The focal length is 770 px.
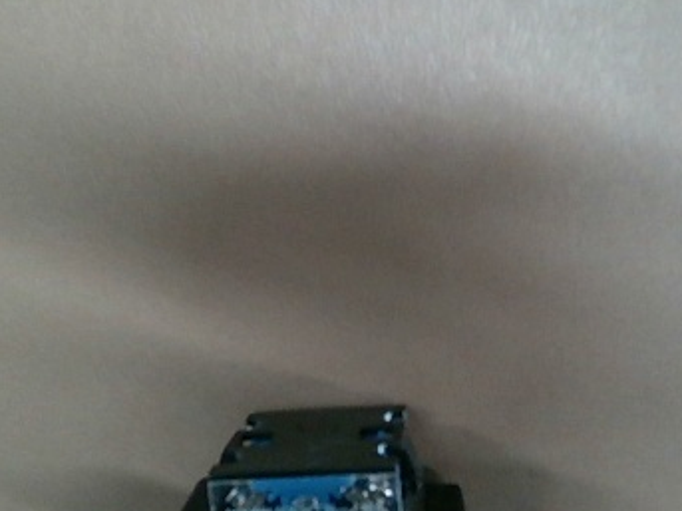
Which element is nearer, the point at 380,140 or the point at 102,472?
the point at 380,140

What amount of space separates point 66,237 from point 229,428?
50 mm

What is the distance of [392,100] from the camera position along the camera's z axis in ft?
0.46

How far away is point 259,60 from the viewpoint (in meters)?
0.14

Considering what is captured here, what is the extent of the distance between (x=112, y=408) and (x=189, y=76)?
0.07m

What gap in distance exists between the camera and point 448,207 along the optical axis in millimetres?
143

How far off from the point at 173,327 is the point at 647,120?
98 mm

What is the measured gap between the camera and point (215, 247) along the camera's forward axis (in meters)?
0.15

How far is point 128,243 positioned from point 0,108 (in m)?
0.04

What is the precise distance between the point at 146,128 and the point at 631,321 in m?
0.10

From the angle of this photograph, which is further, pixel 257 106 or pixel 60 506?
pixel 60 506

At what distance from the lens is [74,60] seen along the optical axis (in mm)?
146

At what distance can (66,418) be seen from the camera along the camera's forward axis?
0.16 meters

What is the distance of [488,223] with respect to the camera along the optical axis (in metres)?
0.14

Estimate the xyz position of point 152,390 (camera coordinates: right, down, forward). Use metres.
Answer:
(-0.038, 0.027, 0.157)

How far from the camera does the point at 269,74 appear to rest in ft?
0.47

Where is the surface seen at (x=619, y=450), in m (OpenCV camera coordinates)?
(0.054, 0.038, 0.148)

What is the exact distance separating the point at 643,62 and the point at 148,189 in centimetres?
9.4

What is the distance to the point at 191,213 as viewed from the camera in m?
0.15

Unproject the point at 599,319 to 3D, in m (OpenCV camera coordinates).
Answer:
(0.049, 0.012, 0.143)
